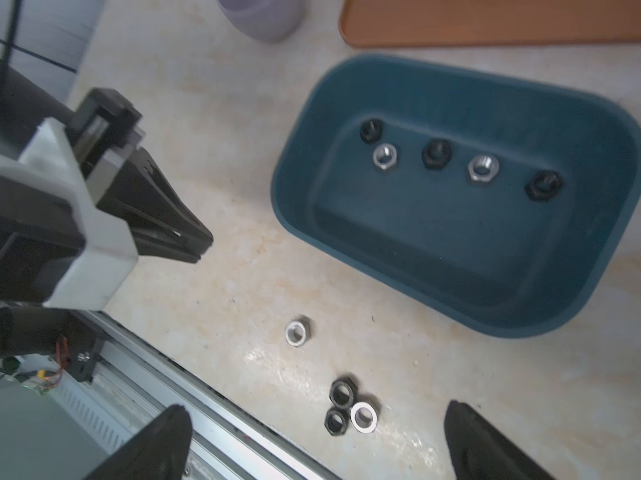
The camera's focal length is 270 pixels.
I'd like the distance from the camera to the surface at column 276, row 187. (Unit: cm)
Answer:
24.7 centimeters
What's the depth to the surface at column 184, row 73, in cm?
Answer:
42.3 centimeters
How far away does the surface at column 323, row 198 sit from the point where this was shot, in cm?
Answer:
29.8 centimeters
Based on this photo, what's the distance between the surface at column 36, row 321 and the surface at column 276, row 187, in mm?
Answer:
386 millimeters
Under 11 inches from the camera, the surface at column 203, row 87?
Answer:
No
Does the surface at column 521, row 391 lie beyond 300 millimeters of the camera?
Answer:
No
